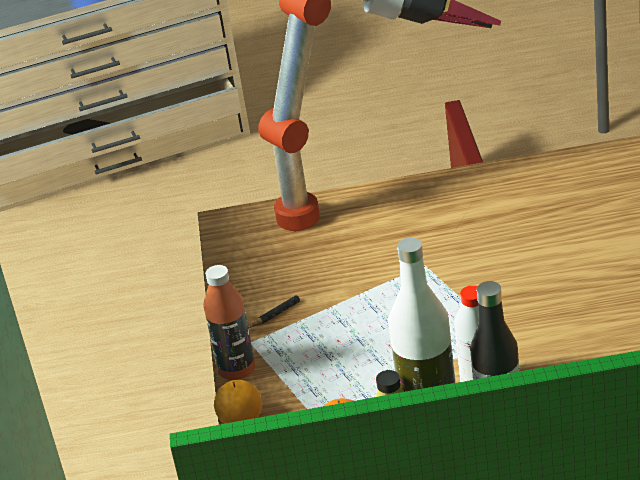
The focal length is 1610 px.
excess range of pixel <442, 151> relative to the bottle at <227, 326>:
1.81 metres.
excess range of pixel <51, 226> relative to the marker at <276, 311>:
1.61 metres.
excess range of pixel <158, 203> relative to pixel <3, 354>:
1.46 metres.
